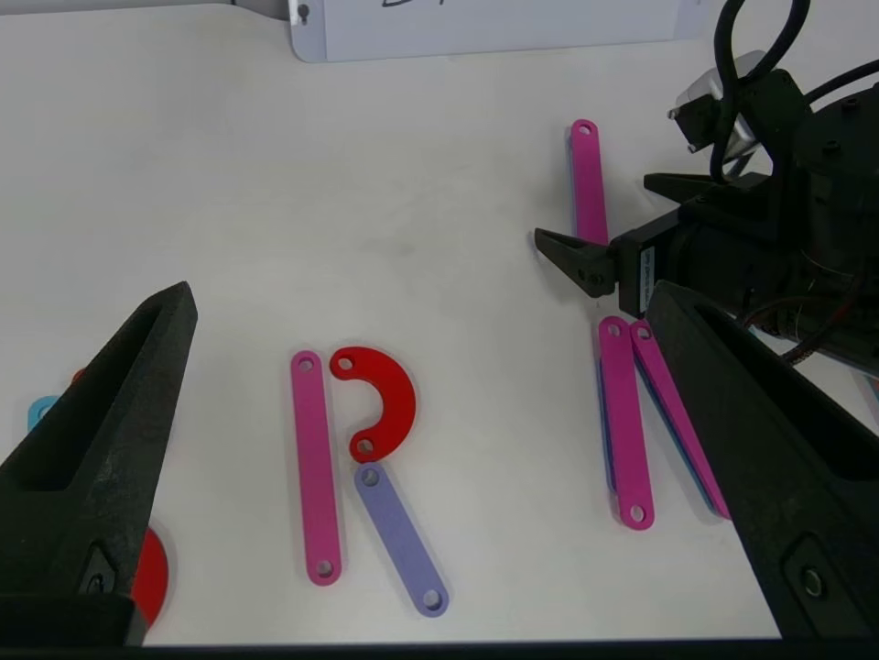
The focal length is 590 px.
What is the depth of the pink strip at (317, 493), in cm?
32.4
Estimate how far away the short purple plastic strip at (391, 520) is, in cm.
30.7
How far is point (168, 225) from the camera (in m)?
0.382
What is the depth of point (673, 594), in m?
0.329
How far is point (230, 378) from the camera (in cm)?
34.8
